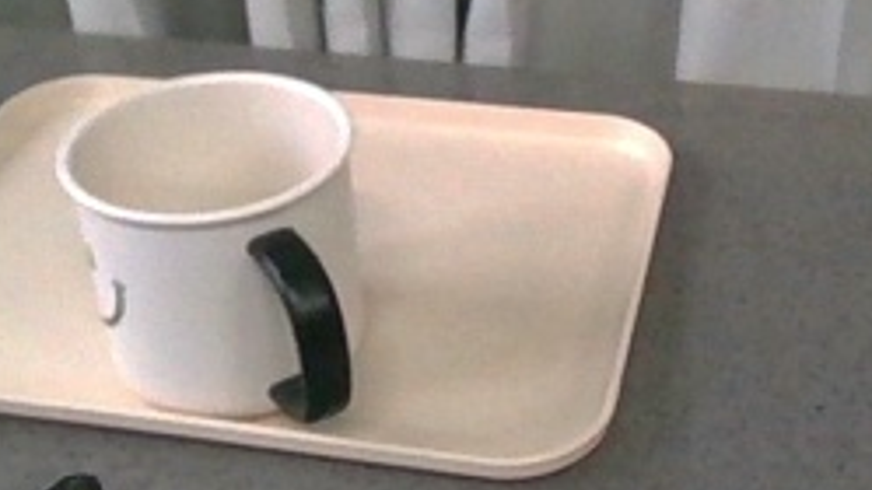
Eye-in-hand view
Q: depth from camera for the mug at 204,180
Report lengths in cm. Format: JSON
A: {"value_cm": 50.5}
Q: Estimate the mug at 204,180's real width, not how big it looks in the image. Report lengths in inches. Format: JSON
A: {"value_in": 3.2}
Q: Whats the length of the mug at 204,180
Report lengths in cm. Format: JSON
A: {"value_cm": 11.9}
